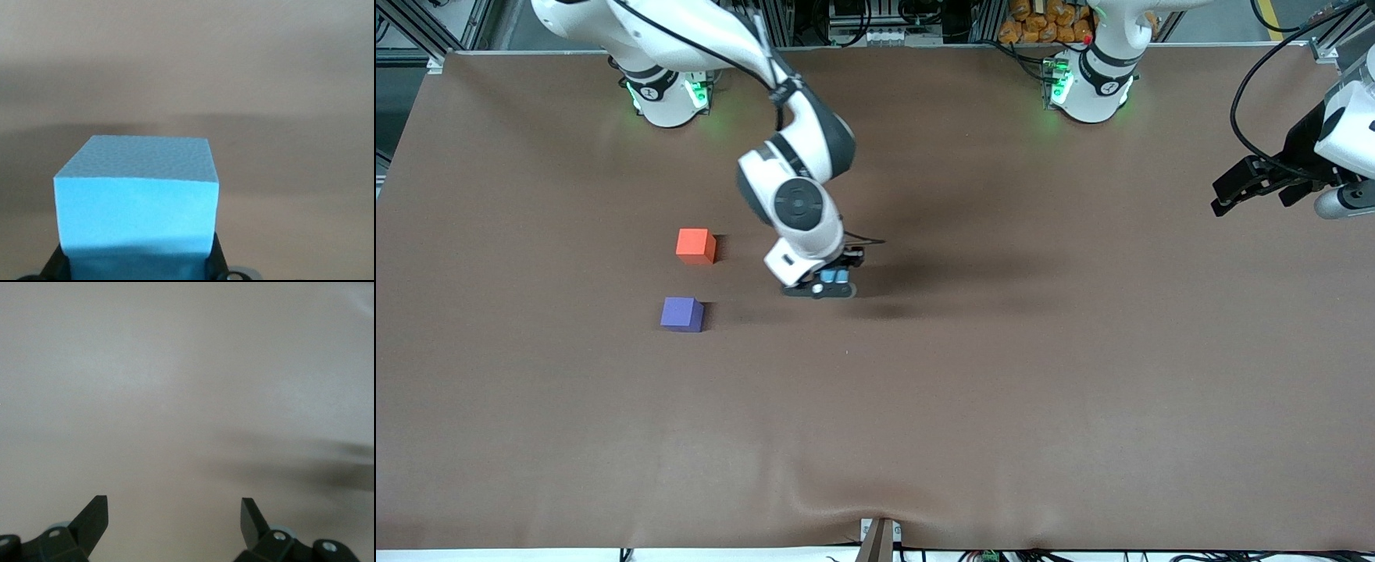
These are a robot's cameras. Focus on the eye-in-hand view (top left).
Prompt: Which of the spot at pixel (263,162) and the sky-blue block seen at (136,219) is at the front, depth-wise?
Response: the sky-blue block seen at (136,219)

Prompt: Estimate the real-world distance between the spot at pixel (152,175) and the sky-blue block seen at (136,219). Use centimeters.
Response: 1.7 cm

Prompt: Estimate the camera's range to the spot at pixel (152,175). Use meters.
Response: 0.124 m

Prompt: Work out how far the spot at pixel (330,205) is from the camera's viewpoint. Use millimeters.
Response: 288 mm

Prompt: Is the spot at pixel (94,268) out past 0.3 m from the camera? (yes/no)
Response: no

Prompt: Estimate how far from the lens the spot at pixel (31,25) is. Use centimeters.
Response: 22.7 cm

